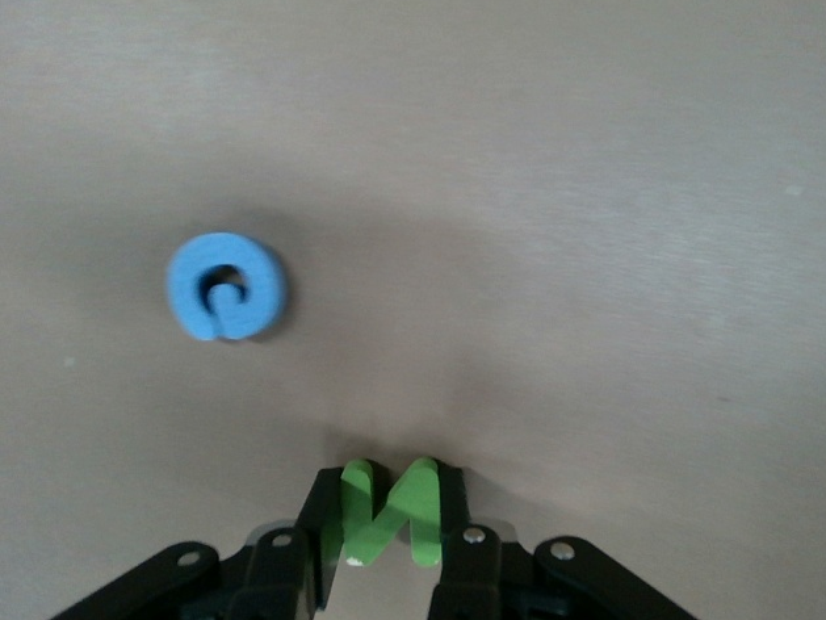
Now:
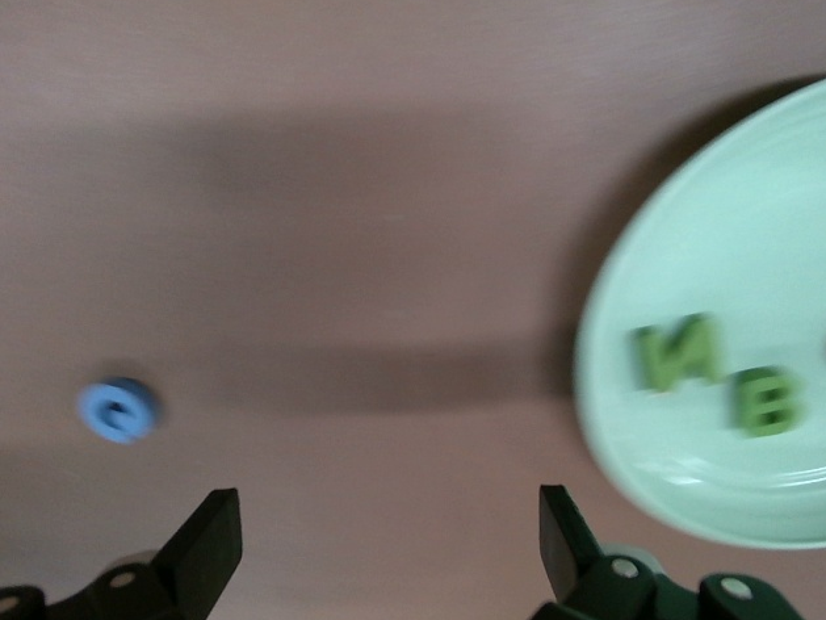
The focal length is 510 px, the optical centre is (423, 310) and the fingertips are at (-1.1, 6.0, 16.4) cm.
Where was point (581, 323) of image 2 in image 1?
out of view
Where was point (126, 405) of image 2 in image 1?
[252, 278]
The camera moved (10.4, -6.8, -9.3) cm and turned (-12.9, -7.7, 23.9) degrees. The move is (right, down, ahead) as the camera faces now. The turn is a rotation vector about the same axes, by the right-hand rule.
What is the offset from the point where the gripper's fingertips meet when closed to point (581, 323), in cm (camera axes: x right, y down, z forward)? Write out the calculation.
Same point in image 1: out of view, so can't triangulate
Depth ≈ 21.7 cm
Right of the camera = (x − centre x) × depth ÷ focal length = (581 − 423) × 21.7 ÷ 510 = 6.7 cm
Down from the camera = (y − centre y) × depth ÷ focal length = (323 − 310) × 21.7 ÷ 510 = 0.6 cm
From the fingertips = (right, down, depth) − fingertips = (6.7, 0.6, 21.7) − (-1.1, 6.0, 16.4) = (7.8, -5.4, 5.3) cm
Is that point where the fingertips would close? no
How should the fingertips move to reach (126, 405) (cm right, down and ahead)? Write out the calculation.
Same point in image 1: (252, 278)
Lens distortion: small
With the camera's turn undone = (252, 278) rotated by (12.9, 7.7, -23.9) degrees = (299, 224)
Parallax in y = 224 − 405 = -181 px
Pixels from centre = 224 − 310 = -86 px
Depth = (focal length × move down − pixels from centre × move ahead) ÷ parallax = (510 × (-6.8) − (-86) × (-9.3)) ÷ (-181) = (-3468 − 799.8) ÷ (-181) = -4267.8 ÷ (-181) = 23.6 cm
Right of the camera ≈ -13.9 cm
Down from the camera ≈ 4.4 cm
From the fingertips = (right, down, depth) − fingertips = (-13.9, 4.4, 23.6) − (-1.1, 6.0, 16.4) = (-12.8, -1.6, 7.2) cm
Is that point where the fingertips would close? no
